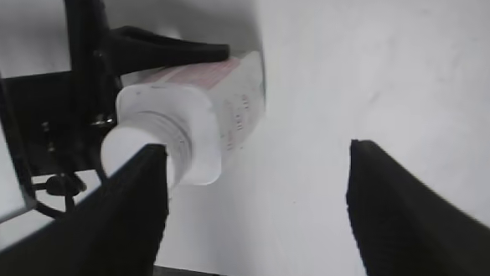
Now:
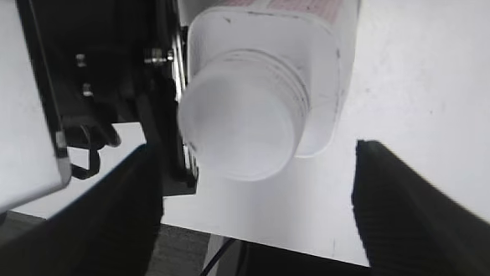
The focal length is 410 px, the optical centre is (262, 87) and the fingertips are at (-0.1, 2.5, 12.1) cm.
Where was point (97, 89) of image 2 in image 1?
[58, 145]
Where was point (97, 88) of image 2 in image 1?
[58, 145]
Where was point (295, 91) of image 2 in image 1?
[174, 137]
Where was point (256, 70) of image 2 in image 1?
[146, 123]
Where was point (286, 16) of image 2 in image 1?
[174, 87]
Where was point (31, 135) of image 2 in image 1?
out of view
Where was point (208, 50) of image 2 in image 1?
[123, 114]
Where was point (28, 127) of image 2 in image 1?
out of view
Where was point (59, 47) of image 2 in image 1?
[29, 118]
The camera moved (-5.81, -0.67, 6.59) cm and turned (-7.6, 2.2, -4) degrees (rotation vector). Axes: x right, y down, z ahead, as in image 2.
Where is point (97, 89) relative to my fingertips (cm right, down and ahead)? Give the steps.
Same point in image 1: (58, 145)
Lens distortion: small
Without the rotation = (58, 145) rotated by (7.6, -2.2, 4) degrees = (38, 76)
Shift in x = 38 - 97 = -59 px
Pixels from centre = 38 - 262 = -224 px
Depth = (focal length * move right - pixels from centre * move ahead) / shift = (410 * (-5.81) - (-224) * 6.59) / (-59) = (-2382.1 - (-1476.16)) / (-59) = -905.94 / (-59) = 15.4 cm
Right of the camera = (x - centre x) * depth / focal length = (97 - 262) * 15.4 / 410 = -6.2 cm
Down from the camera = (y - centre y) * depth / focal length = (89 - 87) * 15.4 / 410 = 0.1 cm
From the fingertips = (right, down, depth) - fingertips = (-6.2, 0.1, 15.4) - (-0.1, 2.5, 12.1) = (-6.1, -2.4, 3.3) cm
Would the fingertips close on that exact spot? no
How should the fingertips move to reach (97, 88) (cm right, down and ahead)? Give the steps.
Same point in image 1: (58, 145)
Lens distortion: small
Without the rotation = (58, 145) rotated by (7.6, -2.2, 4) degrees = (38, 76)
Shift in x = 38 - 97 = -59 px
Pixels from centre = 38 - 262 = -224 px
Depth = (focal length * move right - pixels from centre * move ahead) / shift = (410 * (-5.81) - (-224) * 6.59) / (-59) = (-2382.1 - (-1476.16)) / (-59) = -905.94 / (-59) = 15.4 cm
Right of the camera = (x - centre x) * depth / focal length = (97 - 262) * 15.4 / 410 = -6.2 cm
Down from the camera = (y - centre y) * depth / focal length = (88 - 87) * 15.4 / 410 = 0.0 cm
From the fingertips = (right, down, depth) - fingertips = (-6.2, 0.0, 15.4) - (-0.1, 2.5, 12.1) = (-6.1, -2.5, 3.3) cm
Would the fingertips close on that exact spot? no
